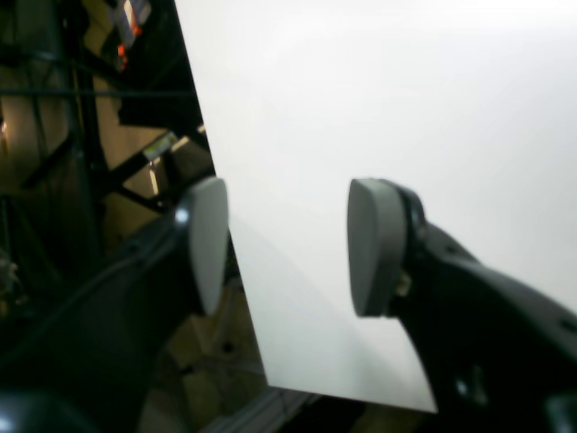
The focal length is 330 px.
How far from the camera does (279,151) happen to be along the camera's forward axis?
0.319 m

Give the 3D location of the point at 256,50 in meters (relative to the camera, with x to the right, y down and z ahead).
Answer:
(-0.032, -0.164, 0.325)

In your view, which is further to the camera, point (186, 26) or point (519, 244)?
point (186, 26)

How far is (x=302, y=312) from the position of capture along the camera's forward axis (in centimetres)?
32.4

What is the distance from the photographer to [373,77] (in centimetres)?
24.6

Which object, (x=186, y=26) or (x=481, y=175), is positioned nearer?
(x=481, y=175)

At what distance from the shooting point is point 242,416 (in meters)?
0.617

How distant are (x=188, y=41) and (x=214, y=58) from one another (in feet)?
0.200

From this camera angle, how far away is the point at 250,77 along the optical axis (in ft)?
1.098

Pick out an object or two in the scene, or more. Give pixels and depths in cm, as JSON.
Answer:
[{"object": "table", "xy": [442, 121], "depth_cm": 21.8}]

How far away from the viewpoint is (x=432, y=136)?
0.223 meters

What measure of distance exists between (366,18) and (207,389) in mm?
1589

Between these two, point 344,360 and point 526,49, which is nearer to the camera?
point 526,49

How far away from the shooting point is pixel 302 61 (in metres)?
0.288

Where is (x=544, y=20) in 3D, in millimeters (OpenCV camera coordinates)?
(141, -108, 177)

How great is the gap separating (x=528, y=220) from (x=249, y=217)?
0.251 m

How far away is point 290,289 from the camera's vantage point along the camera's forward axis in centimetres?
33.0

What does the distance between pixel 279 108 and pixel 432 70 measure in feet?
0.464
